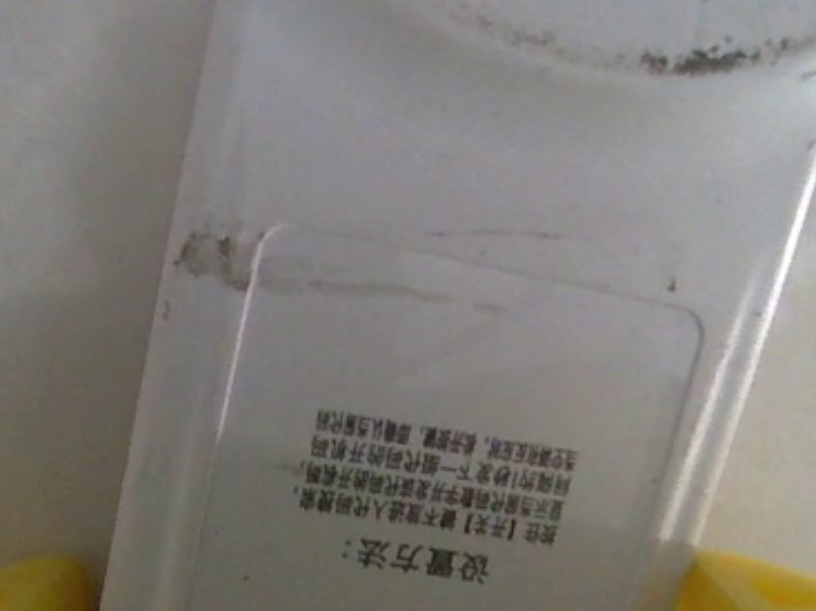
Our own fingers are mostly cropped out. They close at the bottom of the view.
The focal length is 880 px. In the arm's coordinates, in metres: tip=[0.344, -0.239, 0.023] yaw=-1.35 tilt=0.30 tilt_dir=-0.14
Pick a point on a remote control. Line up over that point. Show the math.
Remote control: pixel (474, 409)
Spot straight below the gripper: (378, 599)
Gap right in the image ≈ 0.007 m
Gap up in the image ≈ 0.026 m
Image right, in the arm's axes = (cos(yaw), sin(yaw)) = (cos(-1.35), sin(-1.35)) = (0.219, -0.976)
Image up, in the arm's axes = (-sin(yaw), cos(yaw)) = (0.976, 0.219)
Move = gap right * image right + gap up * image up = 0.007 * (0.219, -0.976) + 0.026 * (0.976, 0.219) = (0.027, -0.001) m
Target = tip + move = (0.344, -0.239) + (0.027, -0.001) = (0.371, -0.240) m
Distance to move = sqrt(0.027^2 + (-0.001)^2) = 0.027 m
Lined up before the move (within 0.02 m)? 0.027 >= 0.02, so no
